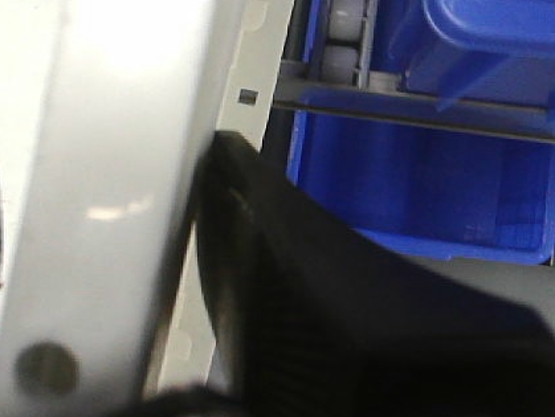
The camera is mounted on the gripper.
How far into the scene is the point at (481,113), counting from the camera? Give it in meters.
Around 0.423 m
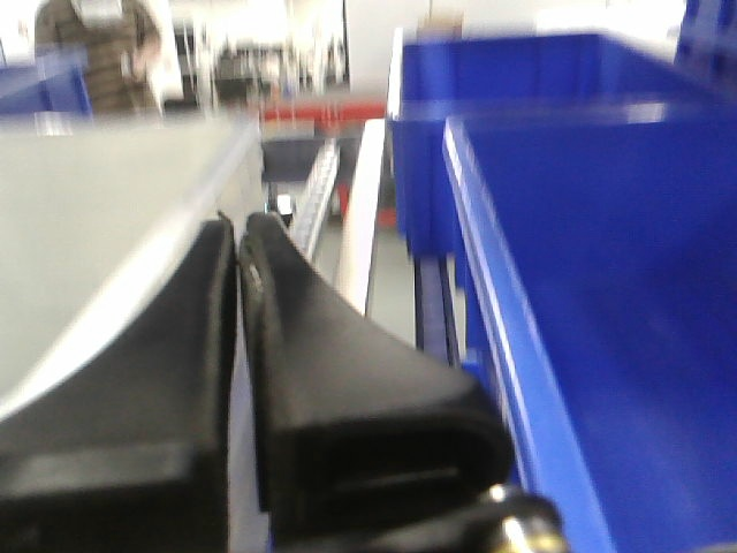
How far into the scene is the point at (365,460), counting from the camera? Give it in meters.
Around 0.057 m
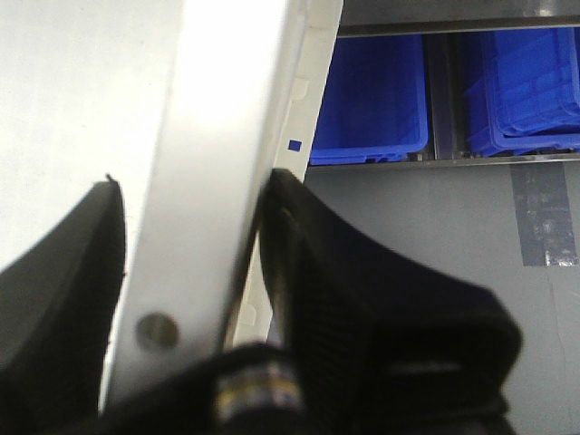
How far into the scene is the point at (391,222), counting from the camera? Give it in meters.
Around 1.010 m
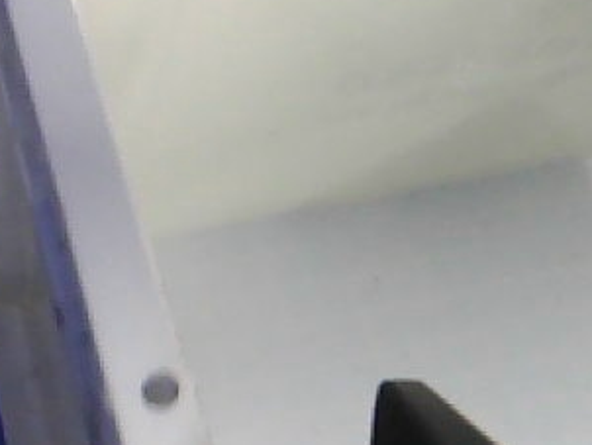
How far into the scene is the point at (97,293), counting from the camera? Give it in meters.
Around 0.178 m
